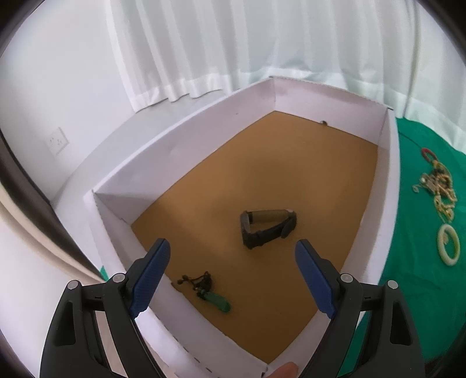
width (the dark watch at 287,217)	0.038 m
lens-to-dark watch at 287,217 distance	0.206 m
